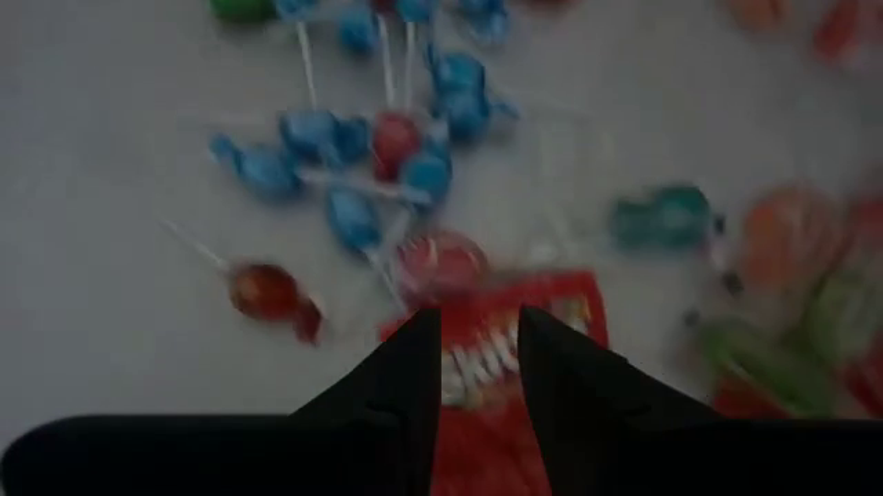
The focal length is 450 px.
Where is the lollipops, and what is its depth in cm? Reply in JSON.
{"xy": [395, 135], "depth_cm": 18.2}
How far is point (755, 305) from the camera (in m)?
0.168
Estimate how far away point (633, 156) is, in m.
0.202
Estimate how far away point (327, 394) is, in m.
0.064
